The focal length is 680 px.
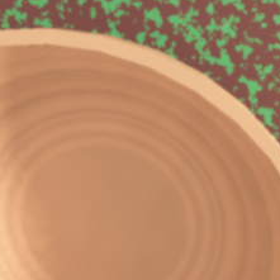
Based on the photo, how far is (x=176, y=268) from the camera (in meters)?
0.200

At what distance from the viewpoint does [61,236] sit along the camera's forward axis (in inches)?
7.99

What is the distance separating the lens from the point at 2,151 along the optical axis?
7.69 inches

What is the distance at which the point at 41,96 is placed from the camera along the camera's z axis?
18.3 centimetres

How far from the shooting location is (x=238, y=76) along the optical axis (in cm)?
18.5

